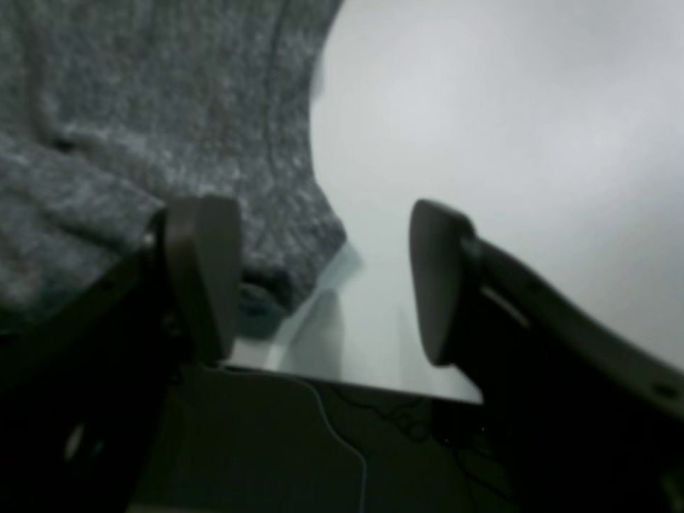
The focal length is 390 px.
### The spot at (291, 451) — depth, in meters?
about 0.14 m

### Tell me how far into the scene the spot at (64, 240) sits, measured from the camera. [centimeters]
about 12 cm

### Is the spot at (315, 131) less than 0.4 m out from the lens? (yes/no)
yes

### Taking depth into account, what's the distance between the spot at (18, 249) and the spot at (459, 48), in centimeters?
about 17 cm

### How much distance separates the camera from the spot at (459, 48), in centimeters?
about 16 cm

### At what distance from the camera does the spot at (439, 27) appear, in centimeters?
about 16 cm

